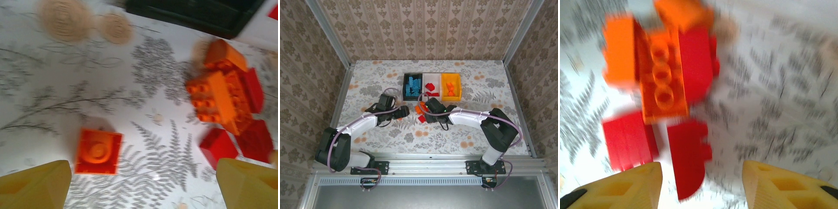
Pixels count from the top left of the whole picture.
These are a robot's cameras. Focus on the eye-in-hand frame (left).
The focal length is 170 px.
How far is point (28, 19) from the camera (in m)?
0.12
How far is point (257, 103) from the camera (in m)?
0.18
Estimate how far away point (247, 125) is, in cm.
18.8
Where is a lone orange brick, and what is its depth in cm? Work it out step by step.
Pixel: (97, 151)
Opposite edges: (96, 173), (101, 130)
Size in the image = √((101 − 96)² + (173 − 130)²) = 43 px
Actual size ≈ 3.2 cm
Depth = focal length × actual size / size in the image = 170 × 3.2 / 43 = 12.7 cm
